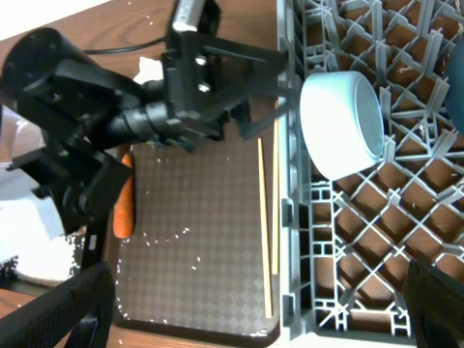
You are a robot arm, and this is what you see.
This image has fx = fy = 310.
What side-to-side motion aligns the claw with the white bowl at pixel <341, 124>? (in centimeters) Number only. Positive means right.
+7.1
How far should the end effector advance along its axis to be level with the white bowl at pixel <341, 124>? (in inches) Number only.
8.2
